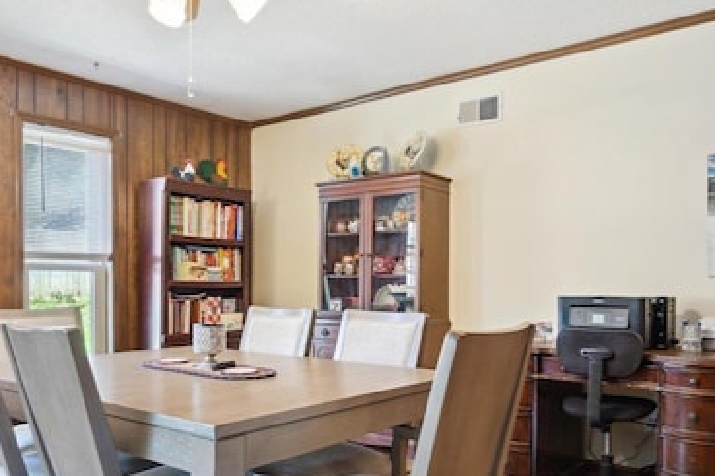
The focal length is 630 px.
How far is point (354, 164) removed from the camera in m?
4.34

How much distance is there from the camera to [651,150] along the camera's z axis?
3.26 m

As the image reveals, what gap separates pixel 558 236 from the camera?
3.56m

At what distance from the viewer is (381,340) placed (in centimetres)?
251

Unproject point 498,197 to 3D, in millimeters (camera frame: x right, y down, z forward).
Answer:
(869, -243, 3846)

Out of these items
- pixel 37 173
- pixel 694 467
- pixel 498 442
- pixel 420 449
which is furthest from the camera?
pixel 37 173

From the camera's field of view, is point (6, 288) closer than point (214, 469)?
No

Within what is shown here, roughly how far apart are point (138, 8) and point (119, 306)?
6.68 feet

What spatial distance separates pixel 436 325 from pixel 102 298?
2296 millimetres

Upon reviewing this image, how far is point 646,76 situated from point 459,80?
1165 mm

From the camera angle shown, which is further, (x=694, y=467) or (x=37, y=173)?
(x=37, y=173)

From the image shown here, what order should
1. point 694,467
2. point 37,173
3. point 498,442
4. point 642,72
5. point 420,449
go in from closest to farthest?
point 420,449, point 498,442, point 694,467, point 642,72, point 37,173

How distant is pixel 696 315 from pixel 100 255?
3712 millimetres

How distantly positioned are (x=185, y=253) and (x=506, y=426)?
3.46 metres

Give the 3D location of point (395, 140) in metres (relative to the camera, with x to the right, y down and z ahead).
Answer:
(0.27, -0.66, 4.40)

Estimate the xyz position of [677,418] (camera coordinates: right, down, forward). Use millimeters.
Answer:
(1334, 752, 2493)

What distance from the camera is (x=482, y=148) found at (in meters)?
3.95

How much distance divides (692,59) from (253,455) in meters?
2.98

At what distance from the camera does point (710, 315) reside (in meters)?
3.00

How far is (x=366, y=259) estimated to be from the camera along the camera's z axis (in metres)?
4.17

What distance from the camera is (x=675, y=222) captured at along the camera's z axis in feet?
10.4

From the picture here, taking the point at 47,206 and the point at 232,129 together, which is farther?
the point at 232,129

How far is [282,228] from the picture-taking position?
5071 millimetres
